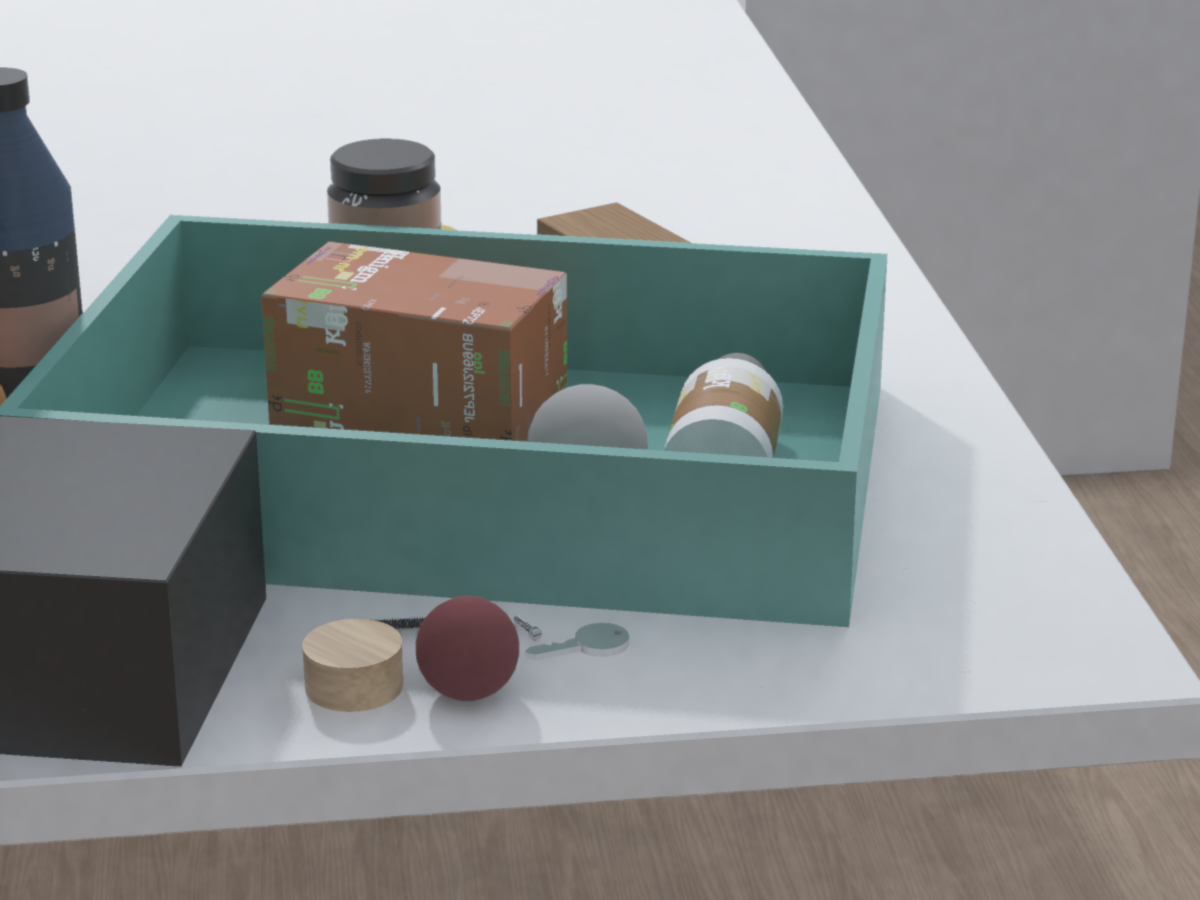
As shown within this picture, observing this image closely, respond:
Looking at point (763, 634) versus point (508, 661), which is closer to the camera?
point (508, 661)

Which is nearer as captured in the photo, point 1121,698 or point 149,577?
point 149,577

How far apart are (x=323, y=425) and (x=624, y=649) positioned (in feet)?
0.844

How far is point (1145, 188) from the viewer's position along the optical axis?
266.7cm

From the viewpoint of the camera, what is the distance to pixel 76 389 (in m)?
1.212

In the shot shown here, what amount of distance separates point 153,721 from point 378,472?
16.8 centimetres

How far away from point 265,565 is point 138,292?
21.7 cm

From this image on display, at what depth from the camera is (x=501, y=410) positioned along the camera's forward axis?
1240 mm

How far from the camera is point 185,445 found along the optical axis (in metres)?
1.083

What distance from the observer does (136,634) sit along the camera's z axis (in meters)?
0.985

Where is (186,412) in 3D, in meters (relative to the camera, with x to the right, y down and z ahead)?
(-0.211, -0.019, 1.307)

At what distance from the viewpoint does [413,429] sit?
1261 mm

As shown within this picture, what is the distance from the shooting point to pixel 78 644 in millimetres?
990

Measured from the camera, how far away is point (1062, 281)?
2.700m

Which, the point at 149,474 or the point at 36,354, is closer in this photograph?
the point at 149,474

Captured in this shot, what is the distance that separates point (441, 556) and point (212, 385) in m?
0.262

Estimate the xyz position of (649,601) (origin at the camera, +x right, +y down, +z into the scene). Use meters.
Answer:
(0.022, 0.066, 1.121)
